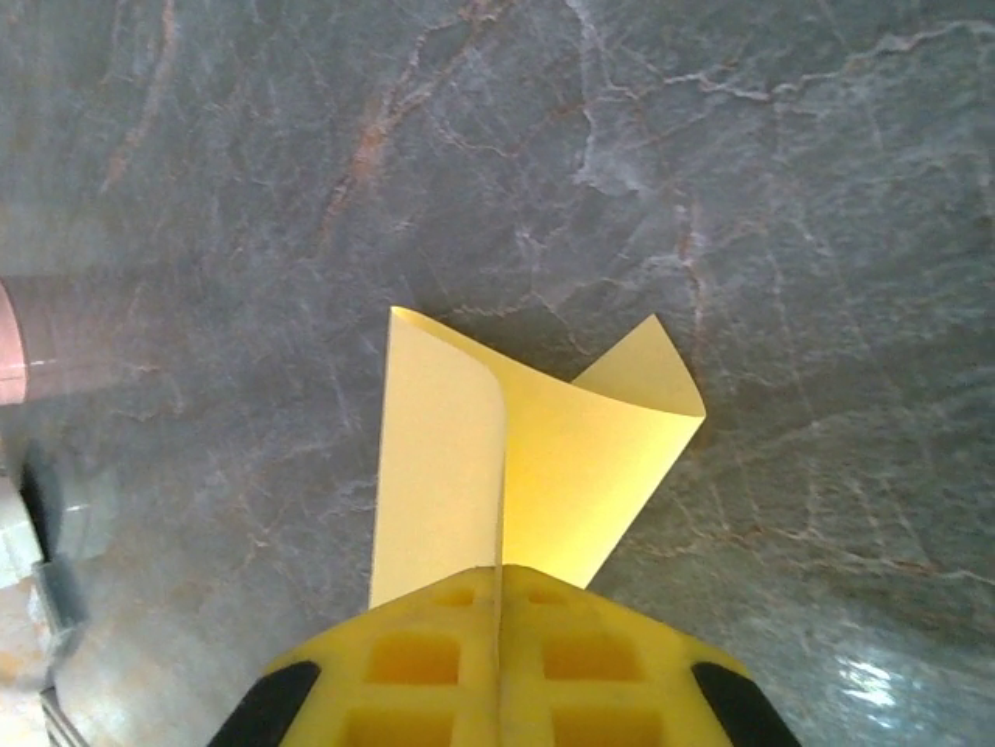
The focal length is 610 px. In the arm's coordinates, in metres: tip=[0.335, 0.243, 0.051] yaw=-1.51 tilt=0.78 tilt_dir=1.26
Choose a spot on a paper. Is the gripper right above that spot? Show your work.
Paper: pixel (529, 459)
Where the gripper would land: (615, 530)
Gap right in the picture ≈ -0.019 m
Gap up in the picture ≈ 0.010 m
Picture right, in the arm's axes = (cos(yaw), sin(yaw)) = (cos(-1.51), sin(-1.51)) = (0.061, -0.998)
Picture up, in the arm's axes = (-sin(yaw), cos(yaw)) = (0.998, 0.061)
Move = gap right · picture right + gap up · picture up = -0.019 · (0.061, -0.998) + 0.010 · (0.998, 0.061) = (0.009, 0.020) m
Target = tip + move = (0.335, 0.243) + (0.009, 0.020) = (0.344, 0.263) m
Distance to move = √(0.009² + 0.020²) = 0.022 m
Lined up (within 0.02 m)? 0.022 ≥ 0.02, so no
